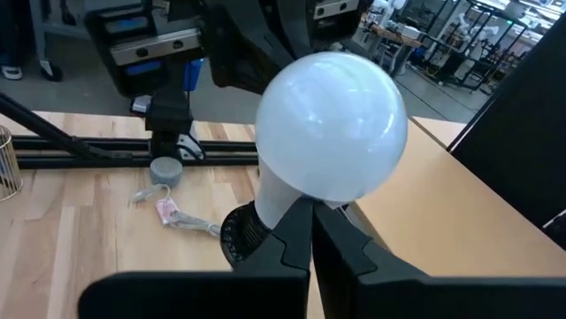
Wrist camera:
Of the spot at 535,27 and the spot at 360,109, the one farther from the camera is the spot at 535,27.
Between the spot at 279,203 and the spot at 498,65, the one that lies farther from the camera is the spot at 498,65.
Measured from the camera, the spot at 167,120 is 56 centimetres away.
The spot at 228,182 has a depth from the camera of 66 centimetres.
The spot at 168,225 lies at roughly 52 centimetres from the camera.
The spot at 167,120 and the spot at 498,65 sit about 639 centimetres from each other.
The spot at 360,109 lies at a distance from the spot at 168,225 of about 50 centimetres.
